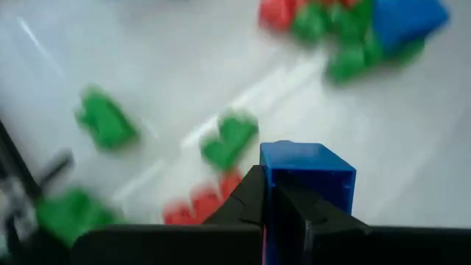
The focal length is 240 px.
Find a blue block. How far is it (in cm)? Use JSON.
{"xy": [408, 19], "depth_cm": 25.0}
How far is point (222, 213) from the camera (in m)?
0.063
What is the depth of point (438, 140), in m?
0.287
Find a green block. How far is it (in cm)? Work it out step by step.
Location: (221, 149)
Edges: (211, 163), (245, 115)
Apparent size = √((245 - 211)² + (163 - 115)²) = 59 px
Physical size ≈ 6.5 cm
Depth = focal length × physical size / apparent size = 240 × 6.5 / 59 = 26.4 cm
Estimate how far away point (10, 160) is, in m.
0.260
